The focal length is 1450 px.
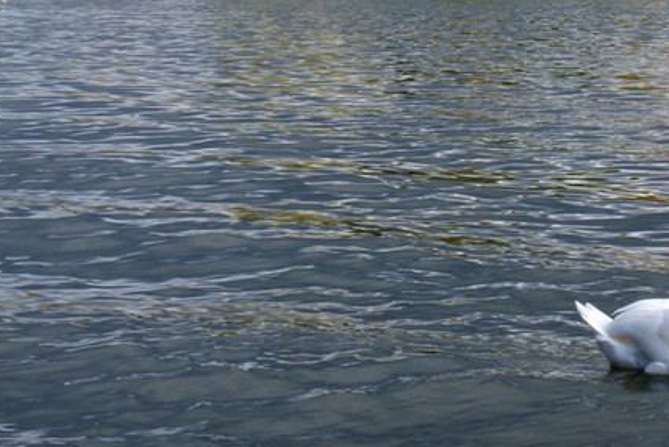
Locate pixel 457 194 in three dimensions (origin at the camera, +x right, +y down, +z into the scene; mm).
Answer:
(1151, -274, 13597)

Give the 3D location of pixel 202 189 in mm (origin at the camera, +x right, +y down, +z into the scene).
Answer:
(-1255, -321, 13743)

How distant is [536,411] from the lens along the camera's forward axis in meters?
7.87

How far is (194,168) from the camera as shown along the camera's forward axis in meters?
14.9

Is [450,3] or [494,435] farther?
[450,3]

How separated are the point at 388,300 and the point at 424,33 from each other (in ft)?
70.2

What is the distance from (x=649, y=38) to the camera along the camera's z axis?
1169 inches

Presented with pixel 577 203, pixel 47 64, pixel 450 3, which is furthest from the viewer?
pixel 450 3

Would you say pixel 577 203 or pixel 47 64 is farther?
pixel 47 64

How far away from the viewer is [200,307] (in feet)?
32.1

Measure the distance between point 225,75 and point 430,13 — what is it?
46.9ft

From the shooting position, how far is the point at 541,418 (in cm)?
778

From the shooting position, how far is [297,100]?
66.2 ft

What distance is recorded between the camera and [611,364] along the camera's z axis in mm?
8660

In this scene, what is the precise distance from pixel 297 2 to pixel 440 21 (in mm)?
7863

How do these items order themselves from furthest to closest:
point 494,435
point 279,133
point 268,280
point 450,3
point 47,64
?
point 450,3 → point 47,64 → point 279,133 → point 268,280 → point 494,435

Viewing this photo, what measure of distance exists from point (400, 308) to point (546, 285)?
48.0 inches

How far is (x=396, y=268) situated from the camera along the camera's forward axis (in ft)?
35.7

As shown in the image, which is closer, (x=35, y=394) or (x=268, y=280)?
(x=35, y=394)

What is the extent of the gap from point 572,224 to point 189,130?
650 centimetres

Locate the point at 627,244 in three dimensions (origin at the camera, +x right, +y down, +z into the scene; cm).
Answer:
(234, 16, 1159)

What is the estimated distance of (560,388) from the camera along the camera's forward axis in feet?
27.2

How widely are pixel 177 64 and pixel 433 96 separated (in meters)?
6.08
